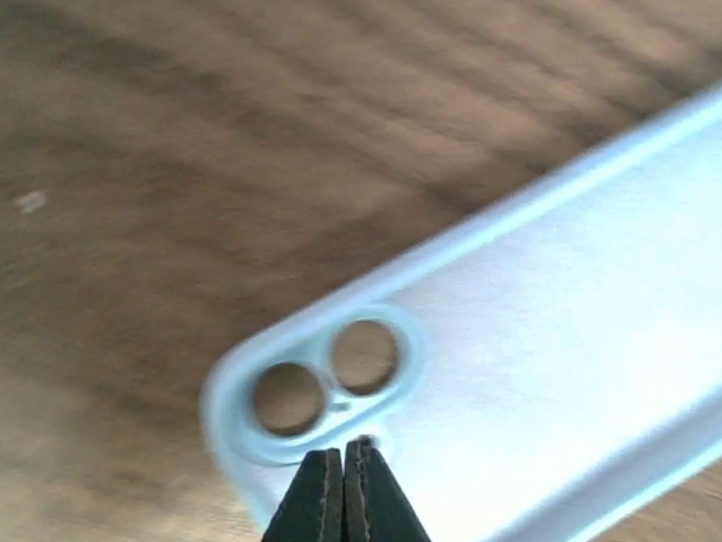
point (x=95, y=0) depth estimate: 9 centimeters.
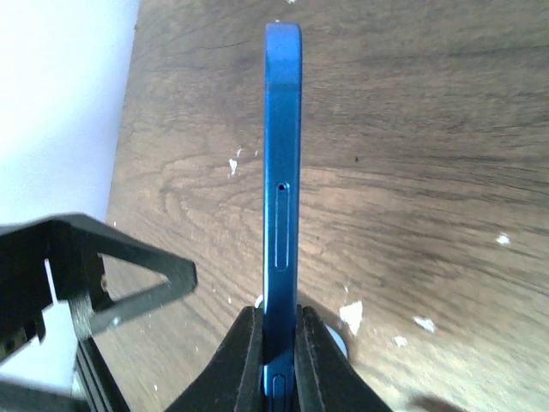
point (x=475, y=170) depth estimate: 15 centimeters.
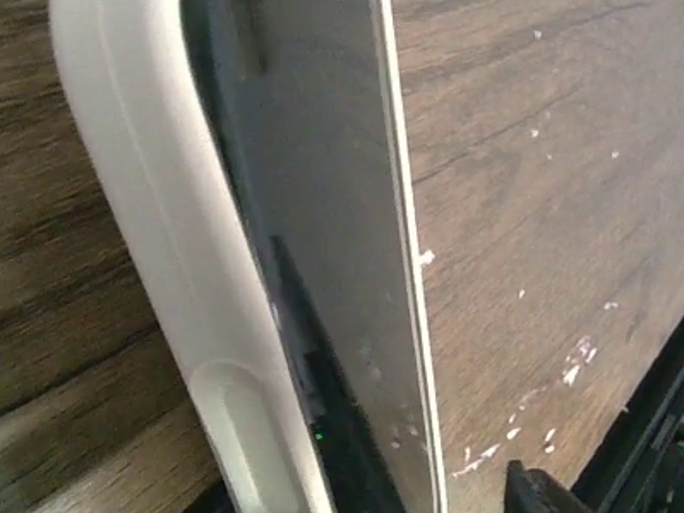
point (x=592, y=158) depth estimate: 23 centimeters.
